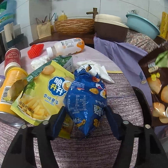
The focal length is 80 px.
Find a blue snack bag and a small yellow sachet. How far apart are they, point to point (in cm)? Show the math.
Blue snack bag: pixel (85, 98), depth ≈ 10.4 cm
Small yellow sachet: pixel (65, 125), depth ≈ 11.4 cm
Difference across the image ≈ 5.8 cm
Depth difference = 11.4 - 10.4 = 1.0 cm
Total distance = sqrt(difference across the image^2 + depth difference^2) = sqrt(5.8^2 + 1.0^2) = 5.9 cm
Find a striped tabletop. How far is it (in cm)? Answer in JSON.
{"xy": [98, 148], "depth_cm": 9.8}
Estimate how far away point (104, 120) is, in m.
0.133
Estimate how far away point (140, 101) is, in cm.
37.8
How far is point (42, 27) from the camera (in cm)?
49.4
